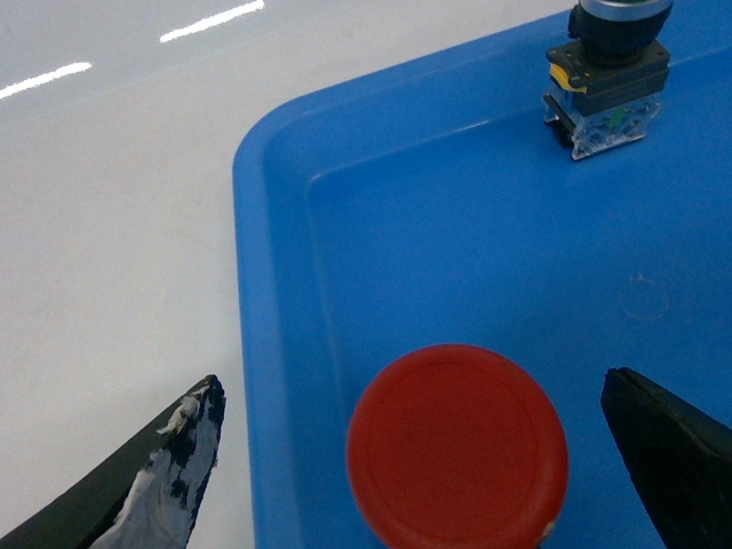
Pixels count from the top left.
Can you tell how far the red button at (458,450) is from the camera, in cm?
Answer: Its depth is about 7.9 centimeters.
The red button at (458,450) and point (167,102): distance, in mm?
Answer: roughly 293 millimeters
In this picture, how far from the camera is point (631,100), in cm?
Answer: Point (631,100) sits about 17.5 centimeters away.
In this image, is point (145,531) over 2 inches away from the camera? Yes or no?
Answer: yes
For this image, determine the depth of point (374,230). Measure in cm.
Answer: Looks like 20.0 centimeters.
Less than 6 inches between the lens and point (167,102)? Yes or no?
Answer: no
